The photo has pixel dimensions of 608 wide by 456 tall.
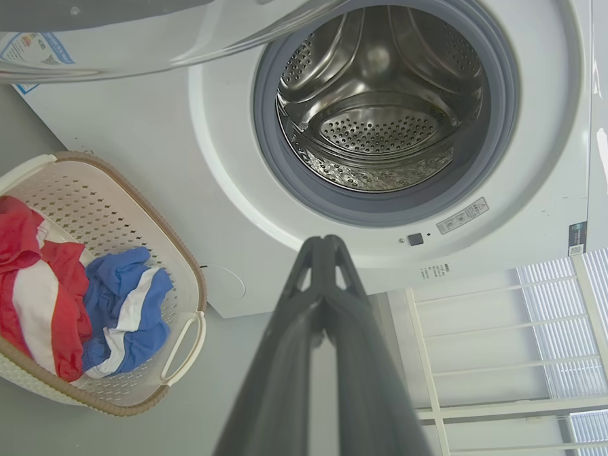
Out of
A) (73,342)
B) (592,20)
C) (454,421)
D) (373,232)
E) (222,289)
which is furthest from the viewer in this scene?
(454,421)

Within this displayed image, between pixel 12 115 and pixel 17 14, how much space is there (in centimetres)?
35.5

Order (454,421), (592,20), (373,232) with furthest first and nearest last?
1. (454,421)
2. (373,232)
3. (592,20)

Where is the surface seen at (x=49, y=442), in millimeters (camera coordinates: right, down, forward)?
(-332, 280, 452)

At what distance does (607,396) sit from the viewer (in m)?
1.523

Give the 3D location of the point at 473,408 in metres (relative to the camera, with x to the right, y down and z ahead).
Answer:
(0.933, 1.000, 1.750)

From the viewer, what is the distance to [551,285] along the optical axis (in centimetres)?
172.9

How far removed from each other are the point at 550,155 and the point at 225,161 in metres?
0.458

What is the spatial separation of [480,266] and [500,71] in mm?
309

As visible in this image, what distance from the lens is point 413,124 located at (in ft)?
2.629

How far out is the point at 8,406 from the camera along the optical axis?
42.5cm

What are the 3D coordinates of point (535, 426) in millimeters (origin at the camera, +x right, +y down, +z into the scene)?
(1206, 1045, 1606)

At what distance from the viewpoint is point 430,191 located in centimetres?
50.3

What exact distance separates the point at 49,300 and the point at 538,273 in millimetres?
2049

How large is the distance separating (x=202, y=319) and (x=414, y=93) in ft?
2.151

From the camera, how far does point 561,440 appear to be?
1548 mm

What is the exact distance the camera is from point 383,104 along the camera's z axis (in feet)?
2.588

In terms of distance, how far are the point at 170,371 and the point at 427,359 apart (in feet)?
5.783

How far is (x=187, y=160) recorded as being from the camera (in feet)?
1.661

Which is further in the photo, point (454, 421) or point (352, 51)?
point (454, 421)

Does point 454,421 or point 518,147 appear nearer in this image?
point 518,147

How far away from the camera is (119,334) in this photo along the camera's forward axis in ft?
1.500

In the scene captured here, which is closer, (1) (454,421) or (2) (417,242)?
(2) (417,242)
